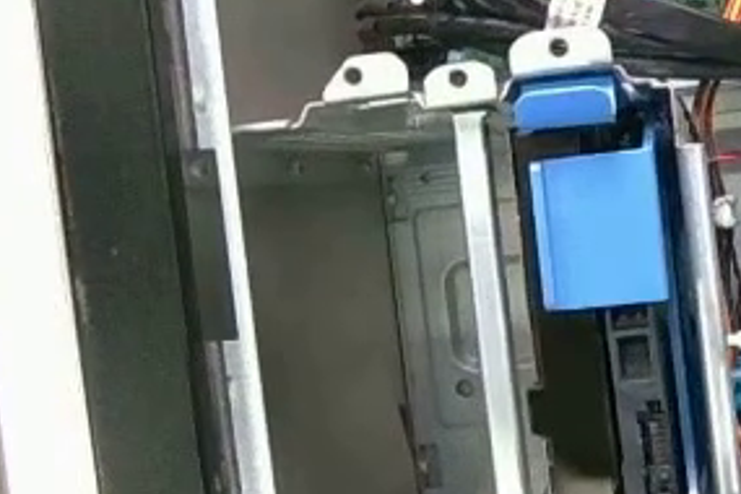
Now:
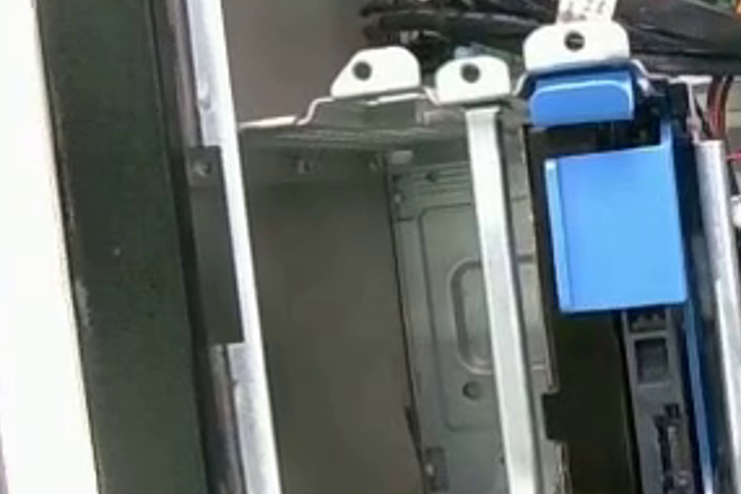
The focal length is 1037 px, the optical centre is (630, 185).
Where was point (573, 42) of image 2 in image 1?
[557, 48]
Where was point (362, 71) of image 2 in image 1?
[353, 76]
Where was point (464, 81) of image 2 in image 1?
[451, 86]
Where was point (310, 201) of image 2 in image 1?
[305, 202]
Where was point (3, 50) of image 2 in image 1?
[4, 53]
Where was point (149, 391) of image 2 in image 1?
[146, 386]
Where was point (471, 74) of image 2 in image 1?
[459, 79]
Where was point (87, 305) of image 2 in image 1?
[86, 302]
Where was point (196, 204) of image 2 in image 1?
[192, 204]
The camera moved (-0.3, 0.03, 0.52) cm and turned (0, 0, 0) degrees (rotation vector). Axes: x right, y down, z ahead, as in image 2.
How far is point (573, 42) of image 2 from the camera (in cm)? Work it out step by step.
Same point in image 1: (557, 48)
Lens distortion: small
Without the rotation = (557, 48) rotated by (0, 0, 0) degrees = (557, 48)
Shift in x = 557 - 573 = -16 px
Pixels from centre = 557 - 630 = -73 px
Depth = (focal length * move right - pixels from centre * move ahead) / shift = (1037 * (-0.3) - (-73) * 0.52) / (-16) = (-311.1 - (-37.96)) / (-16) = -273.14 / (-16) = 17.1 cm
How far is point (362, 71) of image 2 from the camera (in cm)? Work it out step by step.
Same point in image 1: (353, 76)
Lens distortion: small
Without the rotation = (353, 76) rotated by (0, 0, 0) degrees = (353, 76)
Shift in x = 353 - 362 = -9 px, too small to triangulate
Estimated depth ~ 17.2 cm
